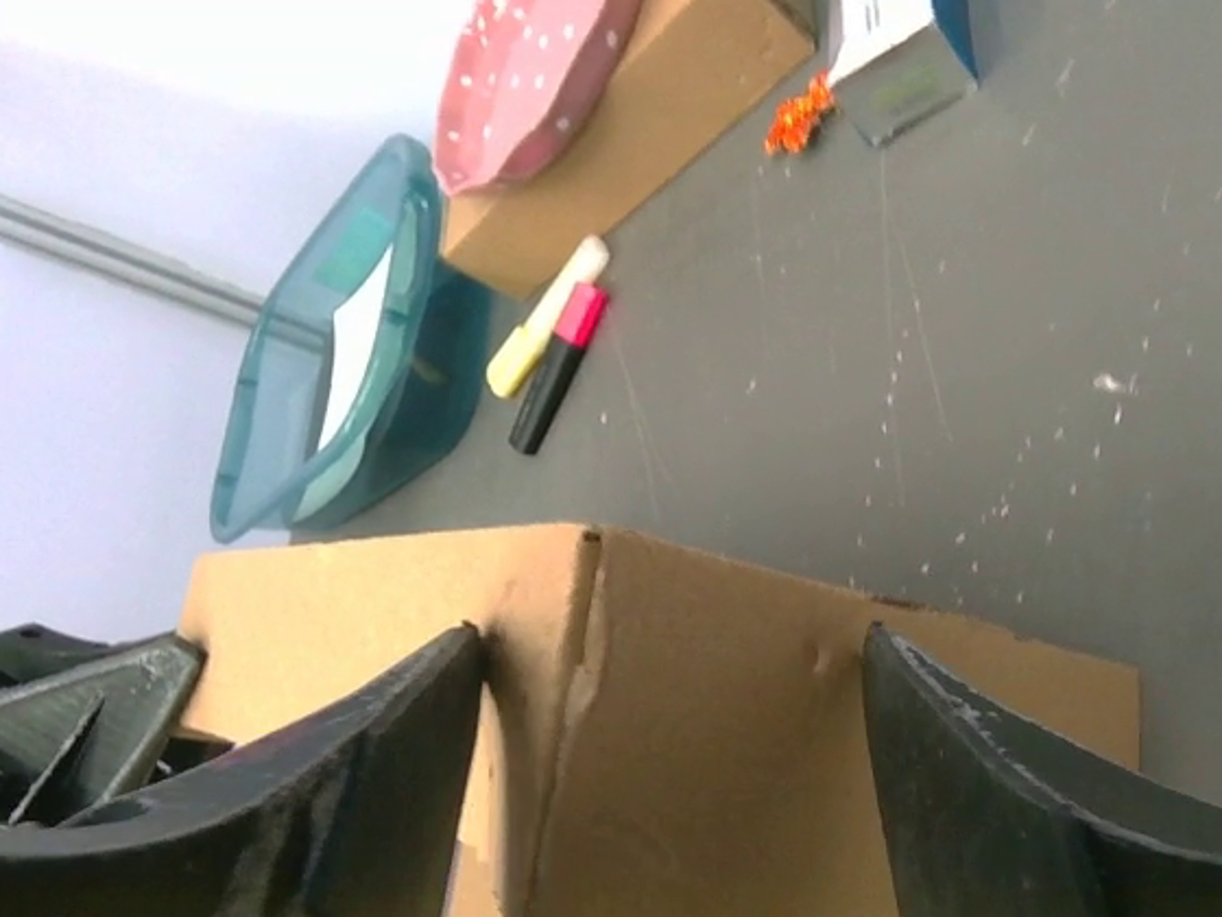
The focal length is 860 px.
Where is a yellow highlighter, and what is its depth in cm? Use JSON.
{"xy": [516, 359], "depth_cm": 53.1}
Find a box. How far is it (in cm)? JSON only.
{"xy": [705, 60], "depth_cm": 40.7}
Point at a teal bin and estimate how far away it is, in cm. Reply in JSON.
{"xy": [404, 372], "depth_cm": 53.9}
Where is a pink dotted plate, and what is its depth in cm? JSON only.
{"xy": [535, 60], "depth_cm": 47.2}
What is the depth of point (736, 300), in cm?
40.3
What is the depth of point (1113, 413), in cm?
25.4
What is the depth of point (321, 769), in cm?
8.5
